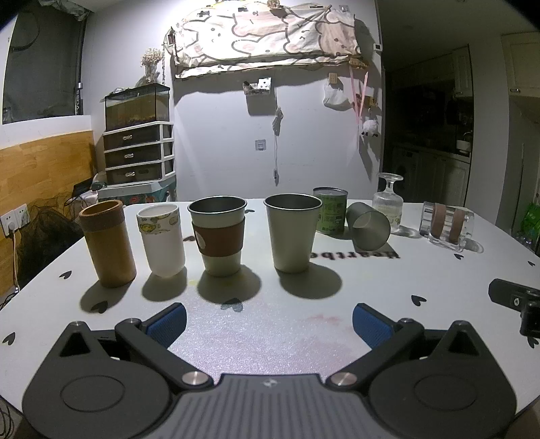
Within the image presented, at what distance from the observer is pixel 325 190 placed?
511 mm

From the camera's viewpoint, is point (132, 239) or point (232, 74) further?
point (232, 74)

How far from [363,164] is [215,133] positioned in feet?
2.652

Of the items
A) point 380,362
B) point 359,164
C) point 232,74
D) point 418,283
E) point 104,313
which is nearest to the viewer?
point 380,362

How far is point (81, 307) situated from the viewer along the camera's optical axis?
28.2 centimetres

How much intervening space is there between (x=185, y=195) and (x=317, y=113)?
2.762ft

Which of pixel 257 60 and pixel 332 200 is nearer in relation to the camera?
pixel 332 200

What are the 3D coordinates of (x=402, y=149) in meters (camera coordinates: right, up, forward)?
(1.629, 1.196, 2.631)

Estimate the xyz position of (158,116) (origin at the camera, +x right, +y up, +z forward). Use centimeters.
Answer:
(-53.5, 62.2, 100.5)

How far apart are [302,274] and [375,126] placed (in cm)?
111.8

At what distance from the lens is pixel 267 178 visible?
1.312m

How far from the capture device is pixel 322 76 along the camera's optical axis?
1056 millimetres

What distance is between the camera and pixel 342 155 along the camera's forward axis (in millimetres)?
1242

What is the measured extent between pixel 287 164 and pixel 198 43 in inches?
32.79

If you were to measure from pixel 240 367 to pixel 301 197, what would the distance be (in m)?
0.265

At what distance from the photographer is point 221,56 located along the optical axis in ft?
3.202

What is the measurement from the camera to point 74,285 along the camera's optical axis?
1.071 feet

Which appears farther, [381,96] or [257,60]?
[381,96]

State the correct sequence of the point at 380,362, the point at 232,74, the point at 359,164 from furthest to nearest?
1. the point at 359,164
2. the point at 232,74
3. the point at 380,362

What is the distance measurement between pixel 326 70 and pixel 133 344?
138.2 cm

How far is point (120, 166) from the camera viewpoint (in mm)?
1033

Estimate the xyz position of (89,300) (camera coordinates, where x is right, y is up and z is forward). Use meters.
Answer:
(-0.270, -0.081, 0.299)

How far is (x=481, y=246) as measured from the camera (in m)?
0.450
